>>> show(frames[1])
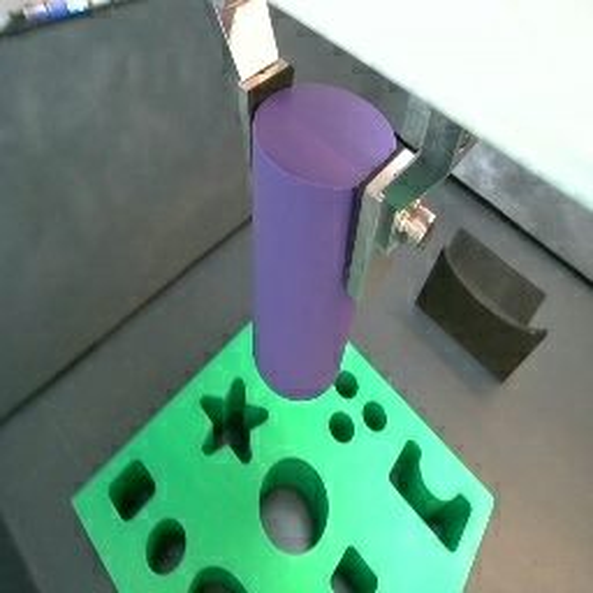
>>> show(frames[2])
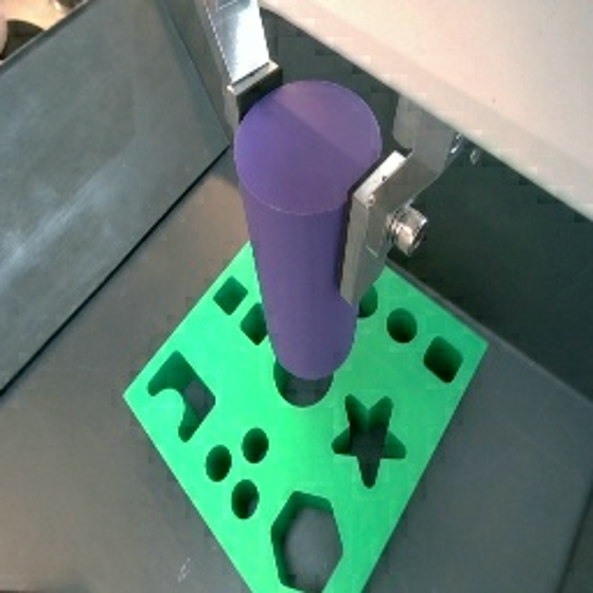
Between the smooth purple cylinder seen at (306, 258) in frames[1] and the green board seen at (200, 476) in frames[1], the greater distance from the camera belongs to the green board.
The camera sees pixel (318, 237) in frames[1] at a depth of 124 mm.
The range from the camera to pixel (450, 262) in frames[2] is 354 mm.
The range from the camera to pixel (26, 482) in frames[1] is 296 mm.
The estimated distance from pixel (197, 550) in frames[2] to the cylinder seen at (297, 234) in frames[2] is 282 mm.
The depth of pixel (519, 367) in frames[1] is 431 mm.
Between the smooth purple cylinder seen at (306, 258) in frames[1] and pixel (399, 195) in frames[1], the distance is 37 mm.
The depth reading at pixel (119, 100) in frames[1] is 364 mm.
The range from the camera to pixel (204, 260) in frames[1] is 436 mm.
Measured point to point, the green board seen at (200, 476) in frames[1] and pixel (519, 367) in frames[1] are 380 mm apart.
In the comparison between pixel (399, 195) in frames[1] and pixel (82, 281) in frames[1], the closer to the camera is pixel (399, 195) in frames[1].
